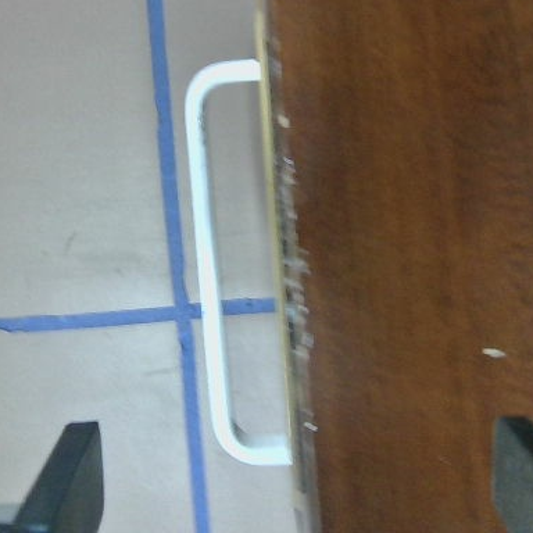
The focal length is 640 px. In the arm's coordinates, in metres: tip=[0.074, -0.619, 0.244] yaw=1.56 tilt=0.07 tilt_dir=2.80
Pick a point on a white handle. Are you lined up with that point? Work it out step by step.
White handle: at (211, 268)
Spot straight below the gripper: (257, 272)
Gap right in the image ≈ -0.030 m
Gap up in the image ≈ 0.003 m
Image right, in the arm's axes = (cos(yaw), sin(yaw)) = (cos(1.56), sin(1.56)) = (0.011, 1.000)
Image up, in the arm's axes = (-sin(yaw), cos(yaw)) = (-1.000, 0.011)
Move = gap right · image right + gap up · image up = -0.030 · (0.011, 1.000) + 0.003 · (-1.000, 0.011) = (-0.003, -0.030) m
New position = tip + move = (0.074, -0.619) + (-0.003, -0.030) = (0.071, -0.649) m
Distance to move = √((-0.003)² + (-0.030)²) = 0.030 m
Lined up (within 0.02 m)? 0.030 ≥ 0.02, so no
